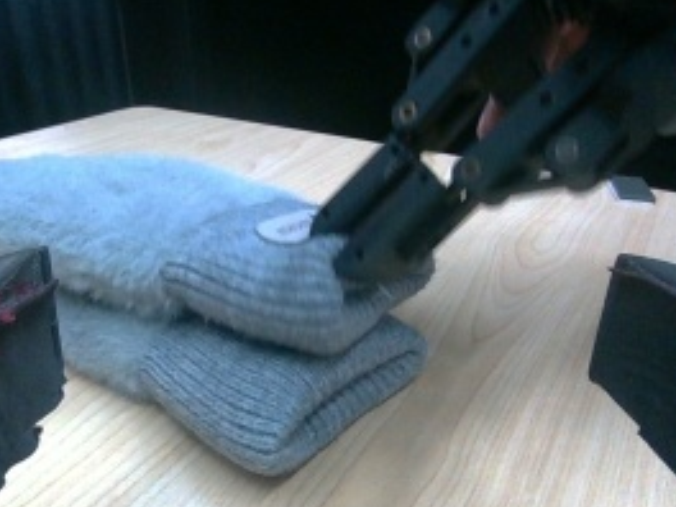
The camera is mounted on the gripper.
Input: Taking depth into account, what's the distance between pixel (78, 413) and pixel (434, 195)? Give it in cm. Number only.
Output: 13.9
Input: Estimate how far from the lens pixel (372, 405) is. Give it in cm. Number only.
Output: 19.1
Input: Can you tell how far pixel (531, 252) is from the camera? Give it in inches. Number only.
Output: 12.2
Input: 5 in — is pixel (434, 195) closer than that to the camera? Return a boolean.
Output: false
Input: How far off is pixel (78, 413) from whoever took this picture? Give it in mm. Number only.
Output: 183
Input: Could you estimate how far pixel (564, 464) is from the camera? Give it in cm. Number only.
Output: 17.8
